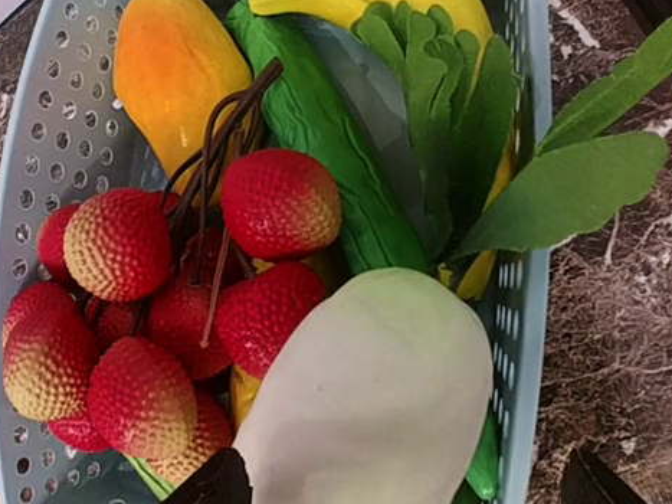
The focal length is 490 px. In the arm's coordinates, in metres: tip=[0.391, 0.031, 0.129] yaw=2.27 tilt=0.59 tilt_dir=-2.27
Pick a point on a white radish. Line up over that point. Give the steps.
White radish: pixel (361, 429)
Where the gripper would land: (410, 464)
Error right in the picture ≈ -0.011 m
Error up in the picture ≈ 0.009 m
Picture right, in the arm's axes = (cos(yaw), sin(yaw)) = (cos(2.27), sin(2.27)) = (-0.644, 0.765)
Picture up, in the arm's axes = (-sin(yaw), cos(yaw)) = (-0.765, -0.644)
Move = error right × picture right + error up × picture up = -0.011 × (-0.644, 0.765) + 0.009 × (-0.765, -0.644) = (0.000, -0.014) m
Target = tip + move = (0.391, 0.031) + (0.000, -0.014) = (0.391, 0.017) m
Distance to move = √(0.000² + (-0.014)²) = 0.014 m
Already lined up (within 0.02 m)? 0.014 < 0.02, so yes
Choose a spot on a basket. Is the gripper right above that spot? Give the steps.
Basket: pixel (74, 147)
Where the gripper would land: (410, 464)
Error right in the picture ≈ -0.164 m
Error up in the picture ≈ 0.104 m
Picture right, in the arm's axes = (cos(yaw), sin(yaw)) = (cos(2.27), sin(2.27)) = (-0.644, 0.765)
Picture up, in the arm's axes = (-sin(yaw), cos(yaw)) = (-0.765, -0.644)
Move = error right × picture right + error up × picture up = -0.164 × (-0.644, 0.765) + 0.104 × (-0.765, -0.644) = (0.026, -0.192) m
Target = tip + move = (0.391, 0.031) + (0.026, -0.192) = (0.417, -0.161) m
Distance to move = √(0.026² + (-0.192)²) = 0.194 m
Lined up (within 0.02 m)? 0.194 ≥ 0.02, so no
